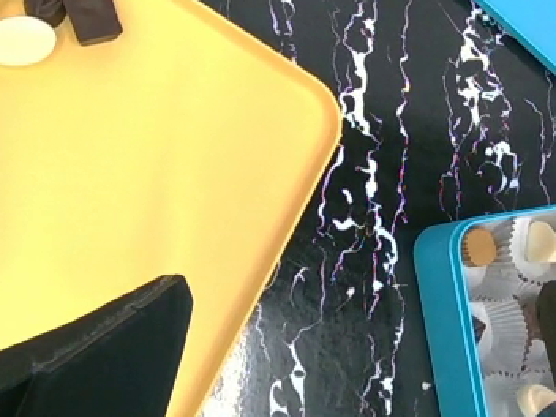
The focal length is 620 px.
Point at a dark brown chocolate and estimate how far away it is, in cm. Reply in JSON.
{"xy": [93, 13], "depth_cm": 36.6}
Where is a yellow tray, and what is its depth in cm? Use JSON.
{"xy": [30, 193], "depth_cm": 35.6}
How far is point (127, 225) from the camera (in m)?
0.38
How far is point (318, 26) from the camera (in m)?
0.45
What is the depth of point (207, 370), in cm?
38.4
